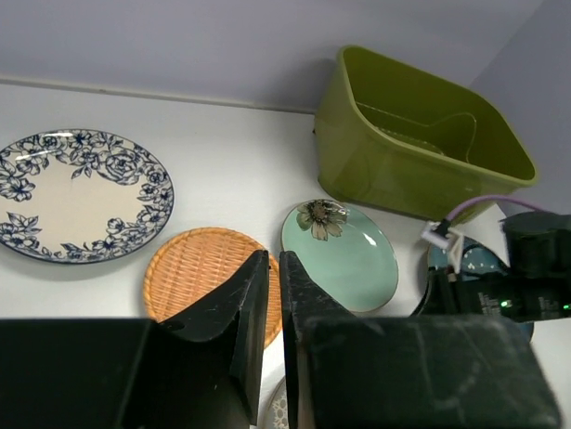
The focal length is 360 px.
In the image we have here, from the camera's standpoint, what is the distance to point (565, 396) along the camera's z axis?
0.567 m

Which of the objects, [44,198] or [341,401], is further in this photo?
[44,198]

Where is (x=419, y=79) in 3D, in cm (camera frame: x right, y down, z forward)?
(26.9, -27.1, 72.6)

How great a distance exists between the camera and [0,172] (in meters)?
0.423

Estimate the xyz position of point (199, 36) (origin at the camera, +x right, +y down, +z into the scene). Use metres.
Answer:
(-0.142, -0.291, 0.594)

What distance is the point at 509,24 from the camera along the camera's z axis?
30.95 inches

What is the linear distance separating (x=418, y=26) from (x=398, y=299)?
538 mm

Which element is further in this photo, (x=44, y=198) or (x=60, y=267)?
(x=44, y=198)

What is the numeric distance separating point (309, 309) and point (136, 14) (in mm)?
599

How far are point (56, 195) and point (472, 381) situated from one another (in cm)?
51.0

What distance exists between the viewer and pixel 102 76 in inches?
23.41

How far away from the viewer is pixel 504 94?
0.839 meters

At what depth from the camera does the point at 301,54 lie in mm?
684

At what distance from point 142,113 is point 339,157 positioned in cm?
33.0

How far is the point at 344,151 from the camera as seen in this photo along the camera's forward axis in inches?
22.81

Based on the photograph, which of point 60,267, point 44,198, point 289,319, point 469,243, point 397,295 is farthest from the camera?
point 469,243

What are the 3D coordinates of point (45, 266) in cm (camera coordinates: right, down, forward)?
(-26.5, 5.8, 39.6)

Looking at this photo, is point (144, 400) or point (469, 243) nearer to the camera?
point (144, 400)

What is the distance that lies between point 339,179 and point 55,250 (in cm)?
41.8

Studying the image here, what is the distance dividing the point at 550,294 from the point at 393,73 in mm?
497

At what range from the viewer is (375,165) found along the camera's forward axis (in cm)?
55.7

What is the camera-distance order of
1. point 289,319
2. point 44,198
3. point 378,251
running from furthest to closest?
point 378,251 > point 44,198 > point 289,319

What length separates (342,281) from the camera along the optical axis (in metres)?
0.535
